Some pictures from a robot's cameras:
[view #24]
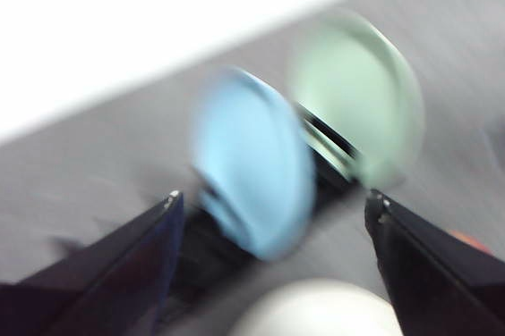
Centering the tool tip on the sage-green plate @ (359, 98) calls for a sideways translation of 0.111 meters to the right.
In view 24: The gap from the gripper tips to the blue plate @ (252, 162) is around 0.379 meters.
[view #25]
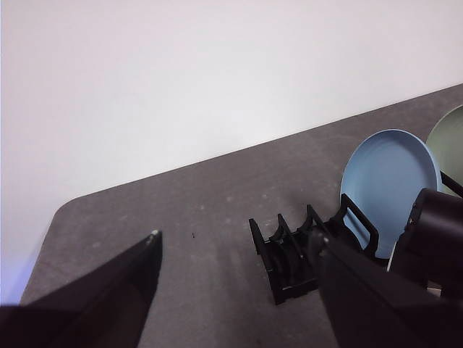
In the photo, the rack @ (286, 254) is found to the right of the gripper.
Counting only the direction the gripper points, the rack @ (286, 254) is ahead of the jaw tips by 0.356 meters.
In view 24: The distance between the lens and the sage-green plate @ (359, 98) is 0.546 meters.
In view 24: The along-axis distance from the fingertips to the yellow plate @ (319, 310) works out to 0.218 meters.
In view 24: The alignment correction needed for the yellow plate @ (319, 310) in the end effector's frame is 0.045 meters to the right and 0.265 meters down.
